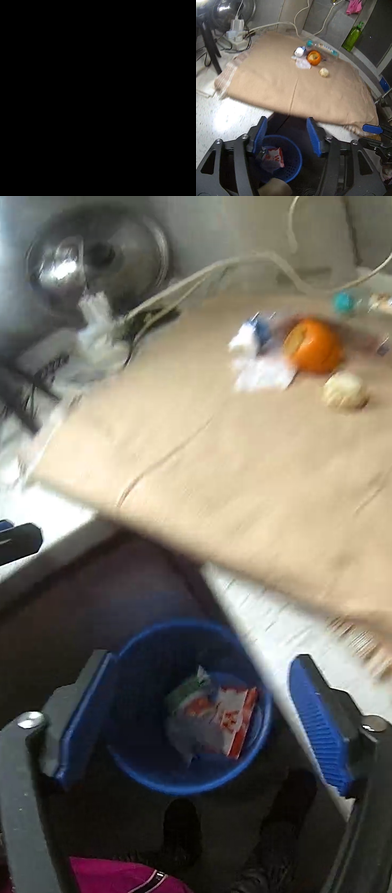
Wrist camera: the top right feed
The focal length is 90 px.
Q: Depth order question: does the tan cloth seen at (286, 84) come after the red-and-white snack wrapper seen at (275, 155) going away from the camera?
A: no
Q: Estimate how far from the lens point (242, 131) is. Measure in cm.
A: about 15.3 centimetres
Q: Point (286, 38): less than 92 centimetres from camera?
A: yes
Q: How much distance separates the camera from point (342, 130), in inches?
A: about 9.1 inches
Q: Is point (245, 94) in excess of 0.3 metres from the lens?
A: no
